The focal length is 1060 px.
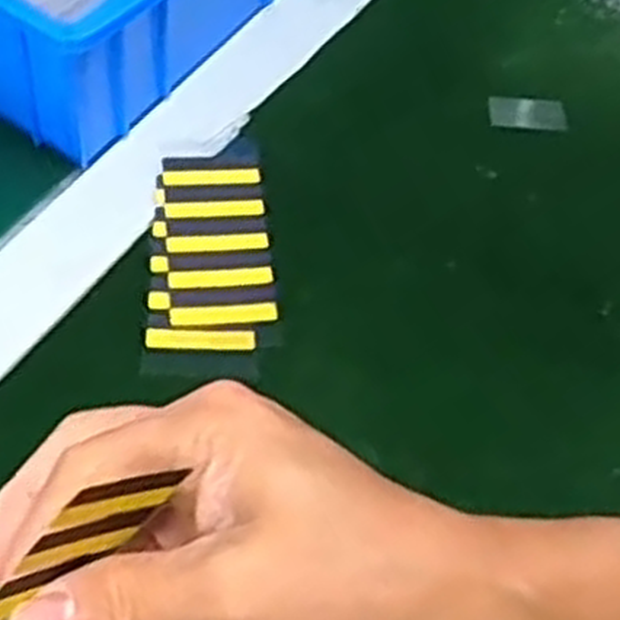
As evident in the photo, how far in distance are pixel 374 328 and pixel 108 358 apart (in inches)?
3.95

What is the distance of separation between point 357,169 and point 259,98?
0.194ft

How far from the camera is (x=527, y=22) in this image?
52.3 cm

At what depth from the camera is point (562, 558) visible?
0.28m

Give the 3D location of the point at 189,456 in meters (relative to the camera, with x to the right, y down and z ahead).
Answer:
(-0.030, 0.036, 0.270)

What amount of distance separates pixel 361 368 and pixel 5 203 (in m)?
0.19

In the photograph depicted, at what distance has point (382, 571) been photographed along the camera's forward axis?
0.26 m

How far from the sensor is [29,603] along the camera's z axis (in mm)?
263

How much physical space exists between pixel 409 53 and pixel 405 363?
16.2cm

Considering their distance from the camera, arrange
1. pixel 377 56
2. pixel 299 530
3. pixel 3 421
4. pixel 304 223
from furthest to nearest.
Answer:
pixel 377 56
pixel 304 223
pixel 3 421
pixel 299 530

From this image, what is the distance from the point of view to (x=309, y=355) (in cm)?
39.9

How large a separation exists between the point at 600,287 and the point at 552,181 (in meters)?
0.06

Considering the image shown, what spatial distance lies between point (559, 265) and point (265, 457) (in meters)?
0.20

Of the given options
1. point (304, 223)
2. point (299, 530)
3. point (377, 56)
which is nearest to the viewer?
point (299, 530)

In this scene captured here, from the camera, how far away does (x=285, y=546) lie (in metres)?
0.26

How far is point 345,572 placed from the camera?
262 millimetres

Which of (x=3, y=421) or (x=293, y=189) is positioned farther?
(x=293, y=189)

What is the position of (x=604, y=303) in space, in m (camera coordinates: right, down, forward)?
(0.112, -0.003, 0.421)

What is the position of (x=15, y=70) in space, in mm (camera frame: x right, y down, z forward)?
(-119, -96, 415)

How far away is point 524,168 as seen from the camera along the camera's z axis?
457 mm

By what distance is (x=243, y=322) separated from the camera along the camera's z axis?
40.3 cm

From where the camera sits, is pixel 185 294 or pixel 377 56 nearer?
pixel 185 294
